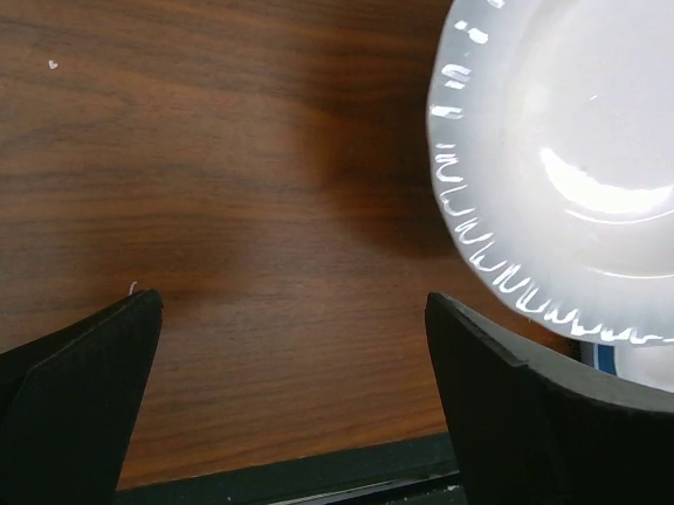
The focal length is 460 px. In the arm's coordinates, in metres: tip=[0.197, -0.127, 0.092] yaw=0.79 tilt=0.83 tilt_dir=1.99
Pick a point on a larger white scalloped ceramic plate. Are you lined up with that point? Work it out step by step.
Larger white scalloped ceramic plate: at (556, 110)
Spot straight below the gripper: (236, 264)
Offset right in the picture ~ 0.117 m
Offset up in the picture ~ 0.071 m
Picture right, in the arm's axes = (cos(yaw), sin(yaw)) = (cos(0.79), sin(0.79)) = (0.704, 0.710)
Picture up, in the arm's axes = (-sin(yaw), cos(yaw)) = (-0.710, 0.704)
Move = offset right * picture right + offset up * picture up = 0.117 * (0.704, 0.710) + 0.071 * (-0.710, 0.704) = (0.032, 0.133) m
New position = tip + move = (0.197, -0.127) + (0.032, 0.133) = (0.229, 0.006) m
Length of the move = sqrt(0.032**2 + 0.133**2) = 0.137 m
Lined up (within 0.02 m)? 0.137 >= 0.02, so no
